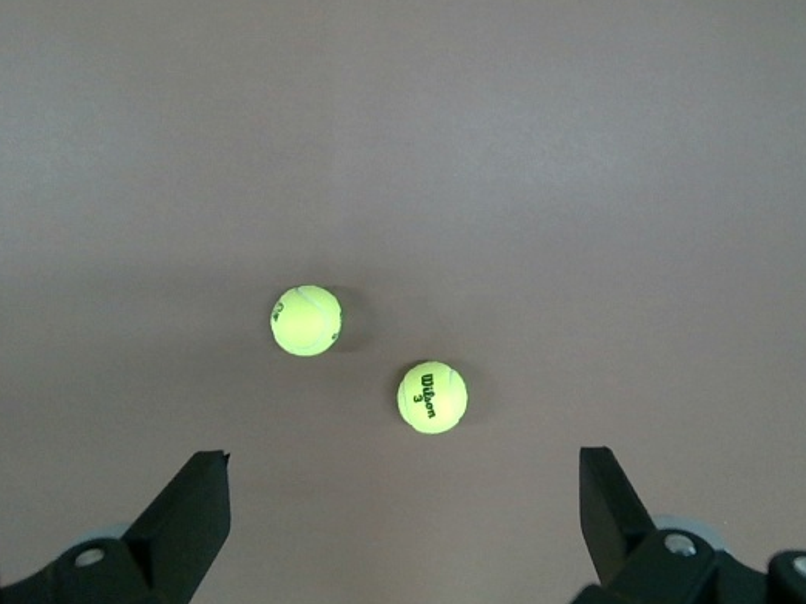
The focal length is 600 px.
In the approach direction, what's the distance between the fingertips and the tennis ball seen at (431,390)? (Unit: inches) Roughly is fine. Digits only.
15
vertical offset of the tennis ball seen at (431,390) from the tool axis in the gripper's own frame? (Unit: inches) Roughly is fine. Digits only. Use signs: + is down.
5
